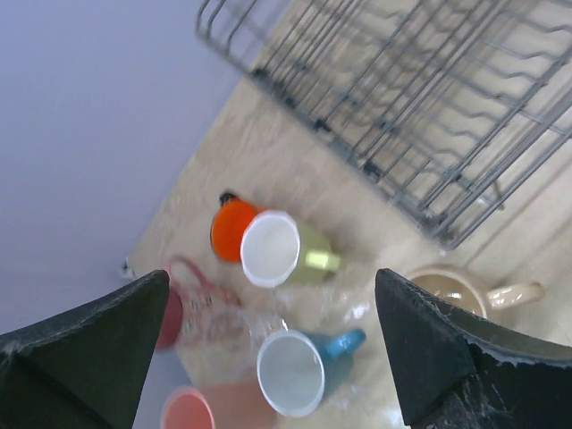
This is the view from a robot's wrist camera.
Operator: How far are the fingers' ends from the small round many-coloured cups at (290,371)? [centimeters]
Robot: 31 centimeters
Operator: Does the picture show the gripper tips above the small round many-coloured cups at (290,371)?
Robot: yes
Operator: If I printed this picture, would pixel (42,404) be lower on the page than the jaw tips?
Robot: yes
